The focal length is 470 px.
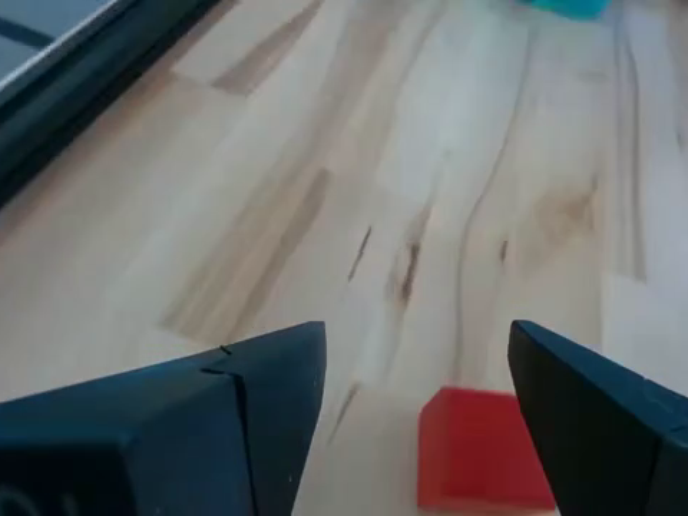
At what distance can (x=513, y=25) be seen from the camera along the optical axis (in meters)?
0.298

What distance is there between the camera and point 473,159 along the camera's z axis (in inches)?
8.77

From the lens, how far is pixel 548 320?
17.8 centimetres

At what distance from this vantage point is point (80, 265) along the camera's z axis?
16.8cm

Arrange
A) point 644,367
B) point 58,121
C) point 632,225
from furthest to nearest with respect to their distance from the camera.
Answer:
point 632,225
point 58,121
point 644,367

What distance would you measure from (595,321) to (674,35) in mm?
276

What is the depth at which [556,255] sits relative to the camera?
7.75 inches

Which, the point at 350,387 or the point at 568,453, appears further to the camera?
the point at 350,387

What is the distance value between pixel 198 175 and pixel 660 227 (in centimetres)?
21.5

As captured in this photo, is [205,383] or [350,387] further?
[350,387]

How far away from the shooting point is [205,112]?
217 millimetres

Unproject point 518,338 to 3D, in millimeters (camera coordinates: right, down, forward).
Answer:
(38, 18, 99)

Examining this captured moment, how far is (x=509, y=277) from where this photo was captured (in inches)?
7.38

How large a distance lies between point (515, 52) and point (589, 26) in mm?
80

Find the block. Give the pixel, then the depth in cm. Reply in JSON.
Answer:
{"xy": [485, 447], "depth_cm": 12.1}

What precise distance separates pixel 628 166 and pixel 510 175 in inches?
2.82

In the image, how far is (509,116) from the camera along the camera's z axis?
245mm

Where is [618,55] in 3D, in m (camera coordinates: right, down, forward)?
(0.182, -0.135, 0.296)
